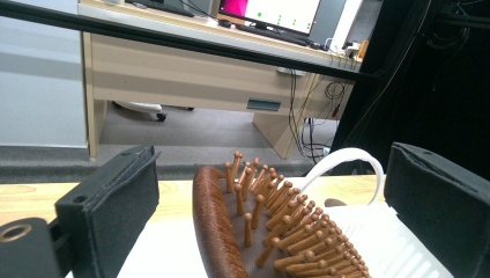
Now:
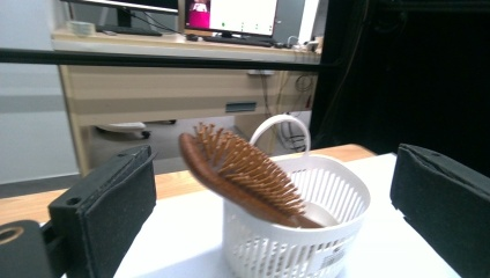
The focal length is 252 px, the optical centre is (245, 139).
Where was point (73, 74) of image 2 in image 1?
[95, 43]
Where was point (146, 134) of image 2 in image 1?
[161, 117]
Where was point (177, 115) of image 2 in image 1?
[196, 103]
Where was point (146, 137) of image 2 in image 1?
[161, 120]
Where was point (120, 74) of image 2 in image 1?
[144, 51]
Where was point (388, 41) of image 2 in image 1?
[441, 58]
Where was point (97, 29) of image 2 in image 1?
[128, 0]
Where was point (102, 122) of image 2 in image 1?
[118, 98]
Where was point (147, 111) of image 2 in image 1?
[165, 94]
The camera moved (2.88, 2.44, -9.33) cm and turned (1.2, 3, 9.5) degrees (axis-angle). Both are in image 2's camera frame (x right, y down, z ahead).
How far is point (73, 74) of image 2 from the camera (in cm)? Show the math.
Match in image 1: (95, 43)
Lens distortion: small
Corrected for the turn = (95, 43) rotated by (-1.2, -3, -9.5) degrees = (64, 74)
Parallax in x = 64 − 73 = -9 px, too small to triangulate
Depth by eye ≈ 111.9 cm
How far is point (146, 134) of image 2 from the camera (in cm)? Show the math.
Match in image 1: (161, 117)
Lens distortion: small
Corrected for the turn = (161, 117) rotated by (-1.2, -3, -9.5) degrees = (144, 137)
Parallax in y = 137 − 134 = 3 px, too small to triangulate
Depth by eye ≈ 185.0 cm
